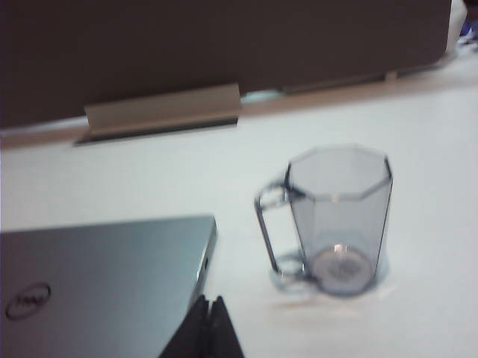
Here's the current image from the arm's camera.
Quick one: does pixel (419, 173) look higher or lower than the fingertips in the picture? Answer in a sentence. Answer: Pixel (419, 173) is higher in the picture.
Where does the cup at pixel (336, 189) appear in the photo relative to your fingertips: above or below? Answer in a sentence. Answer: The cup at pixel (336, 189) appears above the fingertips in the photo.
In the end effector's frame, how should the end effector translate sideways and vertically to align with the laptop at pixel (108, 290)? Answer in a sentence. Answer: Aligning the claw with the laptop at pixel (108, 290) in the gripper's own frame takes 12.0 cm to the left and 17.4 cm down.
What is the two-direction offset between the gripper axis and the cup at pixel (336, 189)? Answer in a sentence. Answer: Aligning the claw with the cup at pixel (336, 189) in the end effector's frame takes 8.9 cm to the right and 8.8 cm down.
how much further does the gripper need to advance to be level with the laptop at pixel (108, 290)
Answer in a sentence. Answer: The axial distance from the jaws to the laptop at pixel (108, 290) is 15.2 cm.
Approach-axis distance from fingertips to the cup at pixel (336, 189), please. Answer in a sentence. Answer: Only counting the approach direction, the cup at pixel (336, 189) is forward of the fingertip plane by 19.5 cm.
